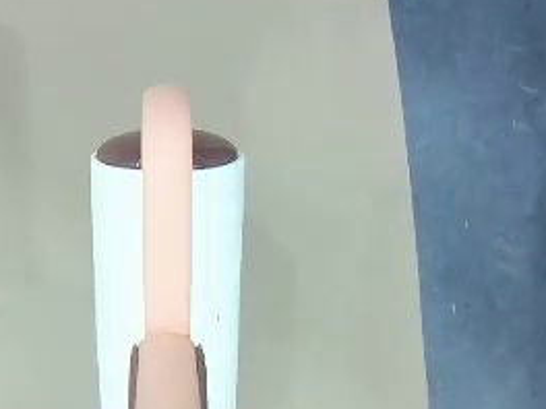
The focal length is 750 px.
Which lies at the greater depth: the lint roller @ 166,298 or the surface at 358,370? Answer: The more distant is the surface at 358,370.
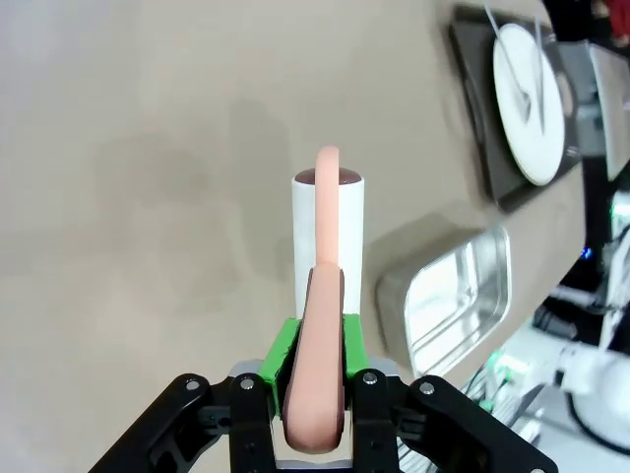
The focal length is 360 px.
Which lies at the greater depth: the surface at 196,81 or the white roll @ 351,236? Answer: The more distant is the surface at 196,81.
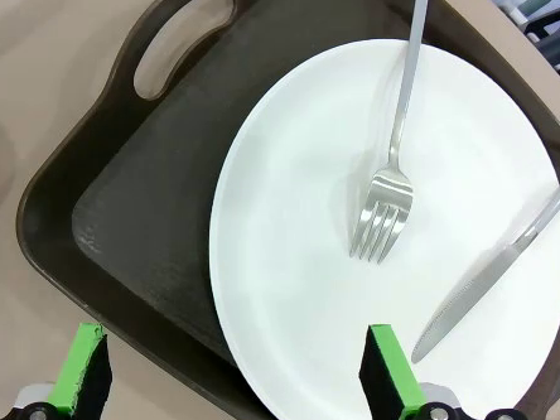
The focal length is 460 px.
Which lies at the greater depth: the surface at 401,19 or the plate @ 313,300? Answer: The more distant is the surface at 401,19.
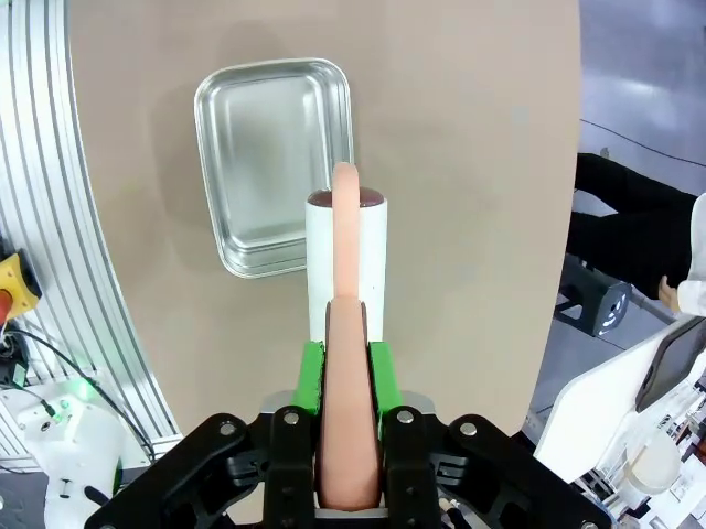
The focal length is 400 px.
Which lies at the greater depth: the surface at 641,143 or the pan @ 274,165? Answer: The more distant is the surface at 641,143.
